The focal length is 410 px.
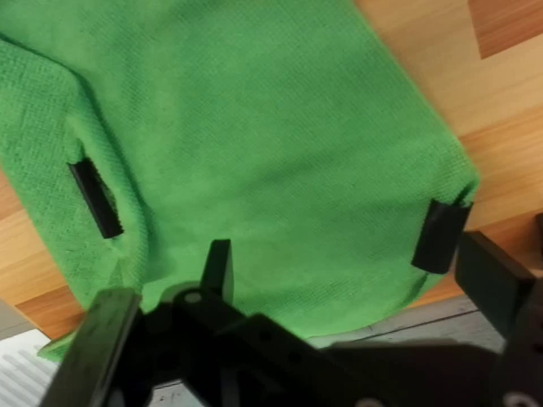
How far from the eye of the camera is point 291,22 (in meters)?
0.176

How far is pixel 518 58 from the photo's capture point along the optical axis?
17.6 centimetres

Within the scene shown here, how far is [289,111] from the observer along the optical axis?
19.9cm

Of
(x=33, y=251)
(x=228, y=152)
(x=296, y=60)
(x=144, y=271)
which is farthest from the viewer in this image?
(x=33, y=251)

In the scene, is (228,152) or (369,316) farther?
(369,316)

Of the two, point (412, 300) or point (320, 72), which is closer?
point (320, 72)

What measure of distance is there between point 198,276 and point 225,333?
17.7cm

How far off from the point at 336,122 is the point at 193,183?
8.4 cm

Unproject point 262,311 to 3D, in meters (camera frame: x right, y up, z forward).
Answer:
(-0.006, -0.070, 0.269)

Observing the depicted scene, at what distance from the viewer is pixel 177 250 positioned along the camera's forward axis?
25.4 cm

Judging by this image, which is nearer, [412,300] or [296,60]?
[296,60]

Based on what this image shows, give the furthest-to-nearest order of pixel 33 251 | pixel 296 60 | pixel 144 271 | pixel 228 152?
pixel 33 251, pixel 144 271, pixel 228 152, pixel 296 60

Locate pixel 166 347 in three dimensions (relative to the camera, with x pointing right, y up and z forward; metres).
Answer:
(-0.028, -0.039, 0.112)

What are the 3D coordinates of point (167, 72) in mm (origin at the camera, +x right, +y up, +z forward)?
(-48, 61, 195)

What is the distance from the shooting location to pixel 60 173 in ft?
0.748

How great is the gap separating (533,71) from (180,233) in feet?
0.644

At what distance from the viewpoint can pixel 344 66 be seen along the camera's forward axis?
18.4 cm

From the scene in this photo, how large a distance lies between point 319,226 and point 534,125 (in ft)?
0.379

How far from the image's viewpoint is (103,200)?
23.0cm

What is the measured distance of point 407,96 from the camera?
0.188 m

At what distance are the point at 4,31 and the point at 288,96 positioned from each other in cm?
13.2

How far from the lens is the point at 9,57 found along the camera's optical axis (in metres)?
0.193

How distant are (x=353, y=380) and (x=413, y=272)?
0.184 meters
